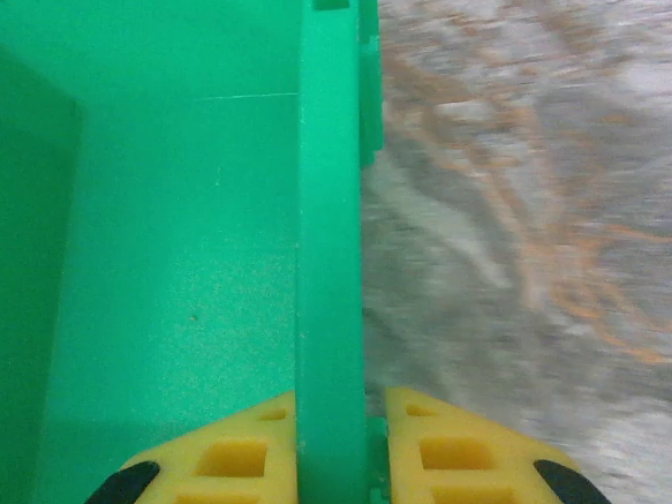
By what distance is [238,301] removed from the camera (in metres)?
0.149

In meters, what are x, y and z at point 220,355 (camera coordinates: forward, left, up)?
(0.147, 0.037, -0.034)

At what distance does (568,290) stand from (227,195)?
0.367ft

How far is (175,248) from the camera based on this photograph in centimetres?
15.4

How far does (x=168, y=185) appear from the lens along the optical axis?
0.158 m

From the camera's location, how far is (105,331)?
0.153 m

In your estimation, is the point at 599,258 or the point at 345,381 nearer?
the point at 345,381

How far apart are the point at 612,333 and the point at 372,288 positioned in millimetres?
69

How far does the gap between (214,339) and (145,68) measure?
9.1 cm

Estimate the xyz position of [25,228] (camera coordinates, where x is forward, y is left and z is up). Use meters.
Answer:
(0.145, 0.100, 0.007)

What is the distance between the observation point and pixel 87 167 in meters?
0.161

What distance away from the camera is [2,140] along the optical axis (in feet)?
0.449

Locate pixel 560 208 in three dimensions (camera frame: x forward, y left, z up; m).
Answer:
(0.133, -0.067, 0.013)

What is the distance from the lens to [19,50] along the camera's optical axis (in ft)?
0.443

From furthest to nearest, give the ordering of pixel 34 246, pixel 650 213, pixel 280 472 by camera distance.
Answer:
pixel 34 246 → pixel 650 213 → pixel 280 472

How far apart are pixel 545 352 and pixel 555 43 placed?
97 mm

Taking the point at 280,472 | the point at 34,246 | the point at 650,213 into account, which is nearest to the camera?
the point at 280,472

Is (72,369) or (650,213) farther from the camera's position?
(72,369)

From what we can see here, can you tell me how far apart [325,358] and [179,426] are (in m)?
0.099

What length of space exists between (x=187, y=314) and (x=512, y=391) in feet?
0.342

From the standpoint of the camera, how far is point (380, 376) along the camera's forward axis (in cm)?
14.0

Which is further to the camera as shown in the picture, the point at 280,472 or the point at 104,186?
the point at 104,186

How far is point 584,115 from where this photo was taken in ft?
0.442
